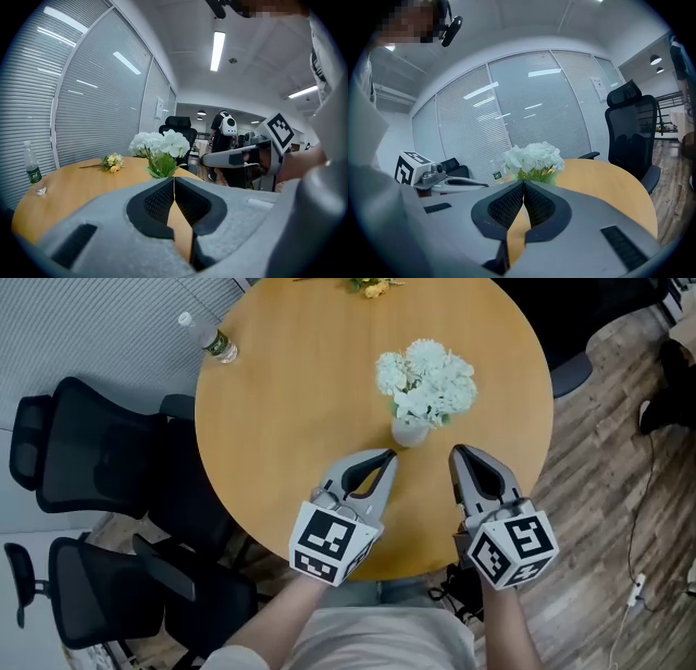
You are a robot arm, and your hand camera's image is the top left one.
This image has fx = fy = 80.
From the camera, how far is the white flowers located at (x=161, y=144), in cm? about 14.3 centimeters
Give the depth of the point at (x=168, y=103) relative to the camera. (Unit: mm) about 2397 millimeters
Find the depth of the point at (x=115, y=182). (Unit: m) about 0.357 meters
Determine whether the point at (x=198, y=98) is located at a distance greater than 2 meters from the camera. yes
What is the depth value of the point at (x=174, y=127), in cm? about 109.7 centimeters
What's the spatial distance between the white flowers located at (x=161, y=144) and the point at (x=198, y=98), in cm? about 343.3 centimeters
